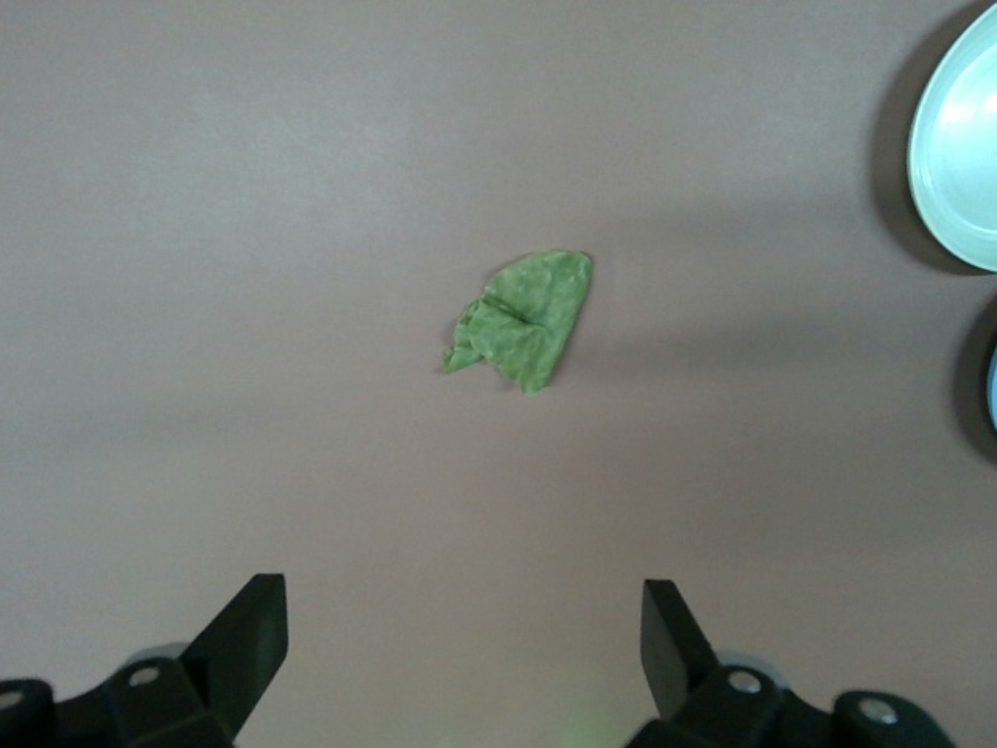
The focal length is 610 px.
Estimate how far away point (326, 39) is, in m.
0.431
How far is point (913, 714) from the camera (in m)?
0.095
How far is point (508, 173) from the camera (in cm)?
45.6
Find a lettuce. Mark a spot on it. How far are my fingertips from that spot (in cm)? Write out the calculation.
Where the fingertips would meet: at (465, 609), depth ≈ 16.4 cm
Lettuce: at (522, 323), depth ≈ 47.4 cm
Ahead = object depth − fingertip depth = 47.4 − 16.4 = 31.0 cm
Right of the fingertips ≈ 2.5 cm
Down from the fingertips ≈ -10.7 cm
Straight-line distance = √(ahead² + right² + down²) = √(31.0² + 2.5² + (-10.7)²) = 32.9 cm
